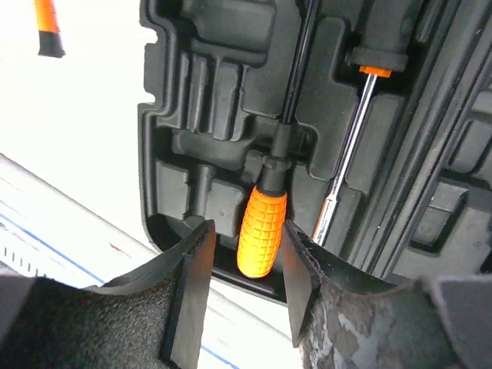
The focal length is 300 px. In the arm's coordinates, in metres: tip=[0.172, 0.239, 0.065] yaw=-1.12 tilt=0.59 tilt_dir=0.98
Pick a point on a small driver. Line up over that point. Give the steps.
Small driver: pixel (260, 231)
Going straight down, the gripper lands at: (264, 201)
Error right in the image ≈ -0.002 m
Error up in the image ≈ -0.019 m
Image right, in the arm's axes = (cos(yaw), sin(yaw)) = (cos(-1.12), sin(-1.12)) = (0.436, -0.900)
Image up, in the arm's axes = (-sin(yaw), cos(yaw)) = (0.900, 0.436)
Move = error right · image right + error up · image up = -0.002 · (0.436, -0.900) + (-0.019) · (0.900, 0.436) = (-0.018, -0.006) m
New position = tip + move = (0.172, 0.239) + (-0.018, -0.006) = (0.154, 0.233) m
Distance to move = √((-0.018)² + (-0.006)²) = 0.019 m
Lined up before the move (within 0.02 m)? 0.019 < 0.02, so yes
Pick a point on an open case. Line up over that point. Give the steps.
Open case: pixel (192, 115)
Going straight down, the gripper lands at: (264, 201)
Error right in the image ≈ -0.045 m
Error up in the image ≈ 0.047 m
Image right, in the arm's axes = (cos(yaw), sin(yaw)) = (cos(-1.12), sin(-1.12)) = (0.436, -0.900)
Image up, in the arm's axes = (-sin(yaw), cos(yaw)) = (0.900, 0.436)
Move = error right · image right + error up · image up = -0.045 · (0.436, -0.900) + 0.047 · (0.900, 0.436) = (0.023, 0.061) m
New position = tip + move = (0.172, 0.239) + (0.023, 0.061) = (0.195, 0.300) m
Distance to move = √(0.023² + 0.061²) = 0.065 m
Lined up before the move (within 0.02 m)? 0.065 ≥ 0.02, so no
